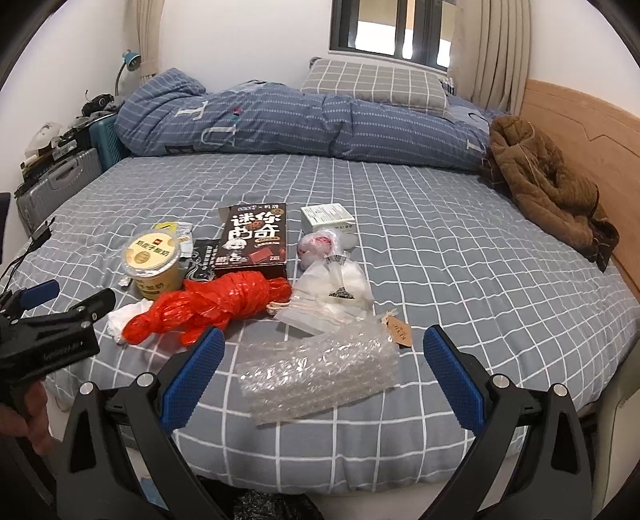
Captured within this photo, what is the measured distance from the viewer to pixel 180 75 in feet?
2.629

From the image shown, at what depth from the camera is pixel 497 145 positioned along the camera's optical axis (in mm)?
666

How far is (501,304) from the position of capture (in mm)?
303

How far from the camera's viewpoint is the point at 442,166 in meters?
0.822

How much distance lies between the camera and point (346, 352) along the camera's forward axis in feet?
0.643

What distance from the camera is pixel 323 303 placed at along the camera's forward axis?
0.257m

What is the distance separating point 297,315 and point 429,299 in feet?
0.603

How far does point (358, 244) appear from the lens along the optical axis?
15.55 inches

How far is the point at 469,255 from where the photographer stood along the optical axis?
1.292ft

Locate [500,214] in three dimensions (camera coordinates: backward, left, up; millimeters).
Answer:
(-570, -501, 135)

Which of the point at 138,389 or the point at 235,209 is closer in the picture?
the point at 138,389

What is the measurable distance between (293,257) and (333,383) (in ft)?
0.689

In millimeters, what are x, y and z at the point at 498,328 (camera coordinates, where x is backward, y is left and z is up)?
(-269, -237, -92)

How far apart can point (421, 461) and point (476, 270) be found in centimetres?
31.4

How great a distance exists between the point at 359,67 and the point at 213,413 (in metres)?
1.237

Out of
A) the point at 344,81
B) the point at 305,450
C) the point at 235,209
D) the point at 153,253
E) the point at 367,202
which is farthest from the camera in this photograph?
the point at 344,81

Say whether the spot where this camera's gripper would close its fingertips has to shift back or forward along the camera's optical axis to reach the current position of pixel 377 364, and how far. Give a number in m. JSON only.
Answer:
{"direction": "forward", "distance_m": 0.068}

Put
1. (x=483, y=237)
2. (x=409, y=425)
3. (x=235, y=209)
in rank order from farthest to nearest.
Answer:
(x=483, y=237)
(x=235, y=209)
(x=409, y=425)

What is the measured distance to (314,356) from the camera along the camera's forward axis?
194 millimetres

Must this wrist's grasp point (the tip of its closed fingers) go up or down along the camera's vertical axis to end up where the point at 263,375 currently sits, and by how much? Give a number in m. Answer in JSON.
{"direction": "down", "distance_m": 0.056}

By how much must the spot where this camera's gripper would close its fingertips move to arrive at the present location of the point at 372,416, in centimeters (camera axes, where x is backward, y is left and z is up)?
(-6.1, -4.2, -10.5)

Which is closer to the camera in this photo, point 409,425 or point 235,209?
point 409,425

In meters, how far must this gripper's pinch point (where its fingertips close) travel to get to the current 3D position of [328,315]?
0.121

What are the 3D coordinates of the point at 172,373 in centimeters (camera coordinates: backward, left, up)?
(-6.8, 5.4, -4.0)

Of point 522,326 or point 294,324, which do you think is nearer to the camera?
point 294,324

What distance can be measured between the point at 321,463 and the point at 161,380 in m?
0.175

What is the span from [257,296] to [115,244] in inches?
14.13
